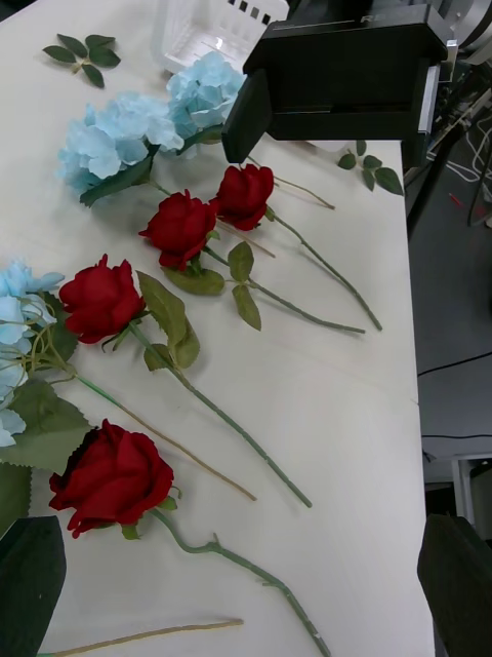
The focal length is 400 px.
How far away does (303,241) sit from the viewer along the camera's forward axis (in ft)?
1.92

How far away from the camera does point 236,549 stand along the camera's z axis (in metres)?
0.35

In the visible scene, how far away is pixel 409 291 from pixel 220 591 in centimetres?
49.9

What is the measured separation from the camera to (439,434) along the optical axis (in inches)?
60.78

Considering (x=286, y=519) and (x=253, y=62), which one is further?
(x=286, y=519)

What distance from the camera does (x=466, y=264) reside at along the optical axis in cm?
224.9

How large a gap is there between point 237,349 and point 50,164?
316 mm

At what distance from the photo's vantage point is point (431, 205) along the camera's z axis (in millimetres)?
2444

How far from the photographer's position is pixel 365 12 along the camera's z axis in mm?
218

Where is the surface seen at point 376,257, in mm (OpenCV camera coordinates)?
(213, -115, 645)

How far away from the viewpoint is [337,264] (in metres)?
0.60

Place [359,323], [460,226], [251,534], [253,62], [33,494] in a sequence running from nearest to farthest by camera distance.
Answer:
[253,62]
[33,494]
[251,534]
[359,323]
[460,226]

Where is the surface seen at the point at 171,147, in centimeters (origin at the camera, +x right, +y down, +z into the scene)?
(-8.3, -20.8, 45.9)

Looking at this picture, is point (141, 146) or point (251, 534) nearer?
point (251, 534)

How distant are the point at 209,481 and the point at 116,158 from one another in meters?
0.34

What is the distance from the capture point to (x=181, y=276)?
45.8cm

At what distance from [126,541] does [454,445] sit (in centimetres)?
154.9

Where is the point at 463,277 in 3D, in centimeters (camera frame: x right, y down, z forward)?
(119.2, -27.7, 216.6)

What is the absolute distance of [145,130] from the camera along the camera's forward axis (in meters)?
0.44

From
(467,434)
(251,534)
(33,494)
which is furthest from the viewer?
(467,434)

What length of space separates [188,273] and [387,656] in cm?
41.5

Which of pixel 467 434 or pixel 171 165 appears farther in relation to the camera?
pixel 467 434

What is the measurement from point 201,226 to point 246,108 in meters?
0.21
